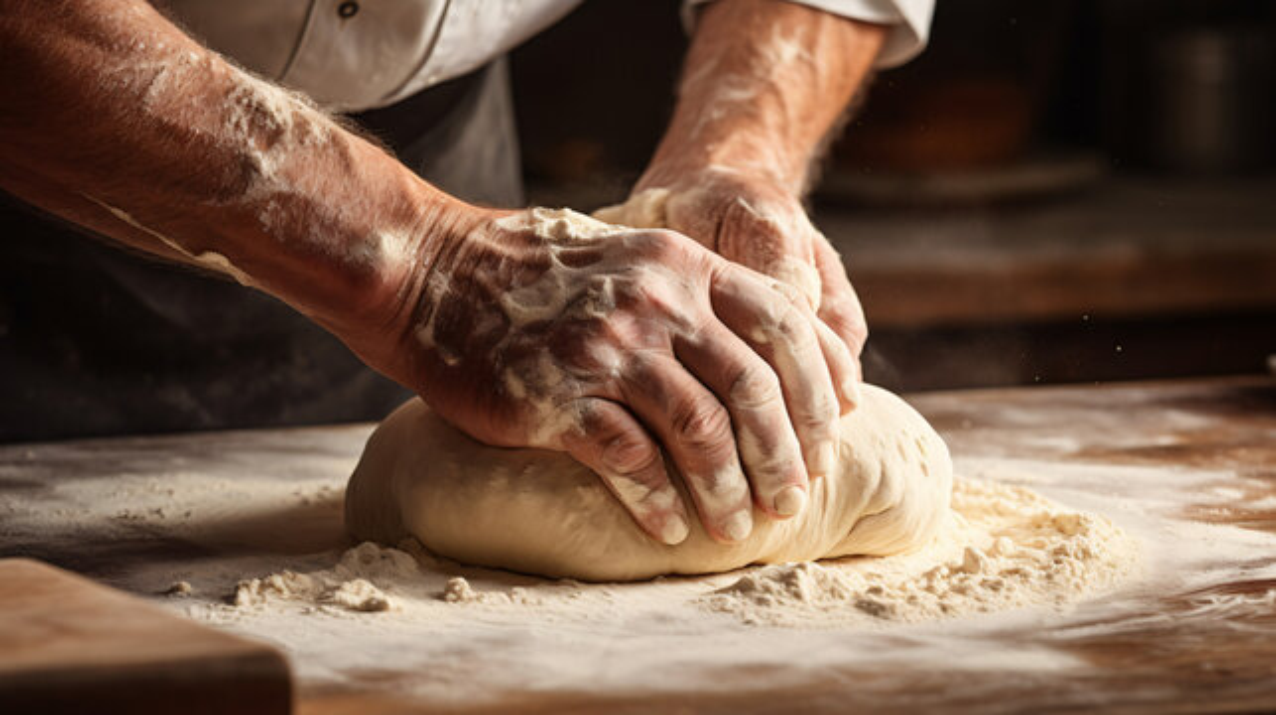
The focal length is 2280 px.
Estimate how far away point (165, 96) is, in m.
0.87
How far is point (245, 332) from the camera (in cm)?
122.4
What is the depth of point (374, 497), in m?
0.94
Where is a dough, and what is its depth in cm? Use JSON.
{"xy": [602, 535], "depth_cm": 88.6}
